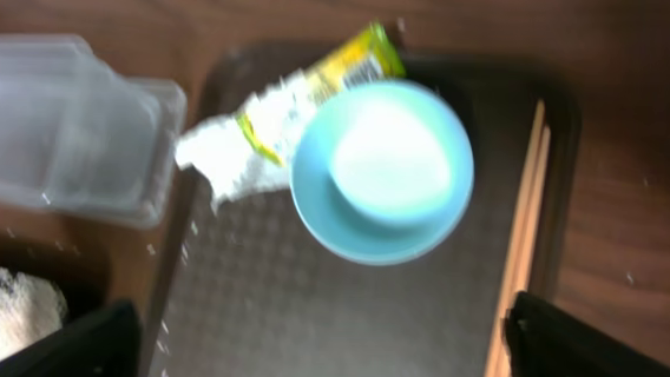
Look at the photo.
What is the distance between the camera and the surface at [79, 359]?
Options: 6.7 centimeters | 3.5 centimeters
6.7 centimeters
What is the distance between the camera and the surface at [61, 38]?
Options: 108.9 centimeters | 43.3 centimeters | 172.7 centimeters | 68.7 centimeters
43.3 centimeters
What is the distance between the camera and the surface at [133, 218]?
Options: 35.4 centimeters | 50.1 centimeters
35.4 centimeters
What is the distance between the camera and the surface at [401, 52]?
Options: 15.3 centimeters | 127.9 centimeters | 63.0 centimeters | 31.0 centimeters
31.0 centimeters
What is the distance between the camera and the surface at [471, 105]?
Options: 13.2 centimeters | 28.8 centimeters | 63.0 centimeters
28.8 centimeters
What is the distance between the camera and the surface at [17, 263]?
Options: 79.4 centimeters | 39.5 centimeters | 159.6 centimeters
39.5 centimeters
